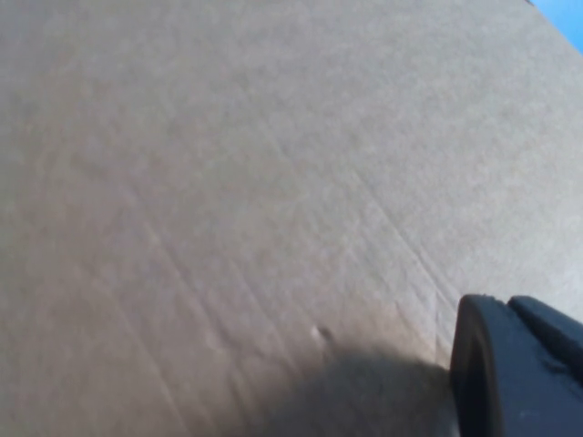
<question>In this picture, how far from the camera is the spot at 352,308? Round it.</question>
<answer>about 5 in</answer>
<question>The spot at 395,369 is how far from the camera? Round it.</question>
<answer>about 5 in</answer>
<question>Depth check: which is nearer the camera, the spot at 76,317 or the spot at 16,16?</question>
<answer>the spot at 76,317</answer>
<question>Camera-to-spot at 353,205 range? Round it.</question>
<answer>about 6 in</answer>
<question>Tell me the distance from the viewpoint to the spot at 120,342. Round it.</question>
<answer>about 4 in</answer>
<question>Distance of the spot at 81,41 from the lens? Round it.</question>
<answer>about 6 in</answer>
